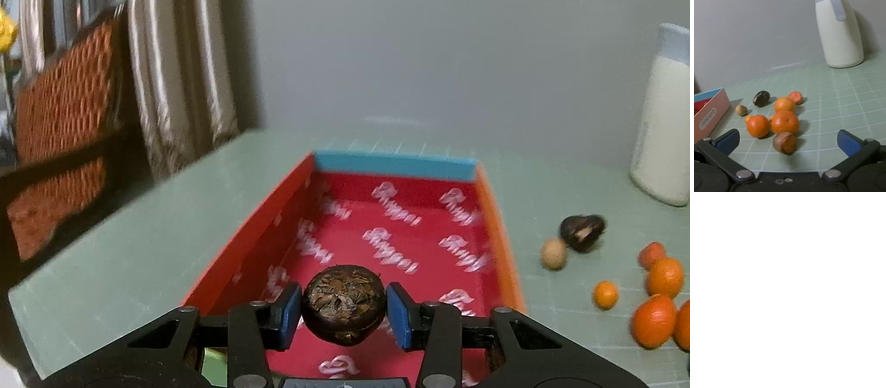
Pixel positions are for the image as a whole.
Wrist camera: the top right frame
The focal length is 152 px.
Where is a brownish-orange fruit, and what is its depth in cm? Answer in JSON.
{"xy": [786, 143], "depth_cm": 18.9}
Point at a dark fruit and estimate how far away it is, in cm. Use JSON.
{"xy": [761, 98], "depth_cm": 34.8}
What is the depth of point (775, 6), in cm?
50.9
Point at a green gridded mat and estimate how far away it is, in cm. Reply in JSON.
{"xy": [874, 103], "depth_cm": 23.8}
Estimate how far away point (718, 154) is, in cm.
7.1
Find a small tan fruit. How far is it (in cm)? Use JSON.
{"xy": [741, 110], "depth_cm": 33.4}
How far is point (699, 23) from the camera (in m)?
0.60
